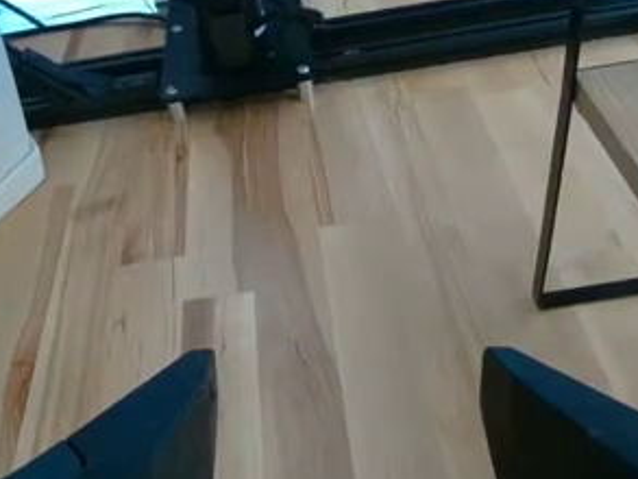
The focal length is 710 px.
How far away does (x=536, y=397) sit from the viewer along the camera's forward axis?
0.09 m

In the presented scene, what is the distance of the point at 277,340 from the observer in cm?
40.2

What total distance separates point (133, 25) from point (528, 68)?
0.39 m

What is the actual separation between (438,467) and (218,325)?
15.2cm

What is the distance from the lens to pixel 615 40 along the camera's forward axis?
1.947ft

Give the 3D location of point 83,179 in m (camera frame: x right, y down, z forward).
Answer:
(-0.181, -0.046, 0.535)

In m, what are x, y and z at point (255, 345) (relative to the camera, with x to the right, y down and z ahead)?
(-0.037, 0.061, 0.403)

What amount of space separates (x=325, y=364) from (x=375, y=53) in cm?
30.6

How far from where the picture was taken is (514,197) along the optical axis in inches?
18.48

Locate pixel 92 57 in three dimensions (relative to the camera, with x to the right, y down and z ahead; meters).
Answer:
(-0.206, -0.165, 0.632)

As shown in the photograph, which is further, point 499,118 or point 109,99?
point 109,99

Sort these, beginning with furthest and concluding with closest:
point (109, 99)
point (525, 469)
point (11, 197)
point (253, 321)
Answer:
1. point (109, 99)
2. point (11, 197)
3. point (253, 321)
4. point (525, 469)

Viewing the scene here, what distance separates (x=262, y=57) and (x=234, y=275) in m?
0.22

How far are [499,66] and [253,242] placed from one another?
268mm

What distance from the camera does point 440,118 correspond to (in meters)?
0.54

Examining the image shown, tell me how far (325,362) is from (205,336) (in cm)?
7.4

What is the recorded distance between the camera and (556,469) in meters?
0.08

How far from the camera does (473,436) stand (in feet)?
1.14

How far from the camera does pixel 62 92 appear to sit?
57.2cm

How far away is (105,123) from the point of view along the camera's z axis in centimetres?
58.7

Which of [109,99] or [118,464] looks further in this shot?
[109,99]

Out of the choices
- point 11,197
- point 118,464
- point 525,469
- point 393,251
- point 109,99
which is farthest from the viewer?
point 109,99

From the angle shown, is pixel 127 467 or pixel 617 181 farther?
pixel 617 181
